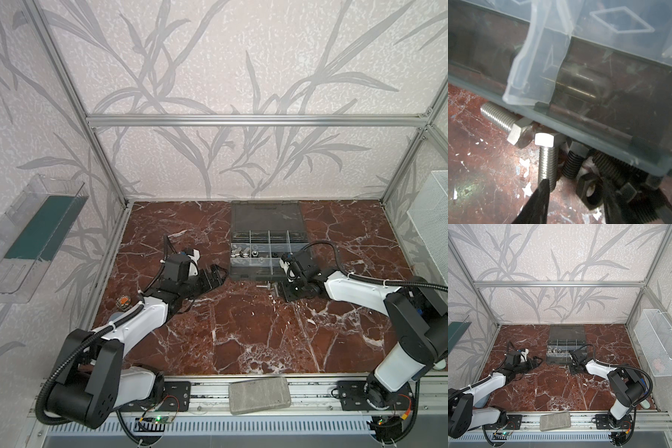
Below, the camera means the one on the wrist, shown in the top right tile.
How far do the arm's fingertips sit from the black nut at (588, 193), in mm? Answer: 25 mm
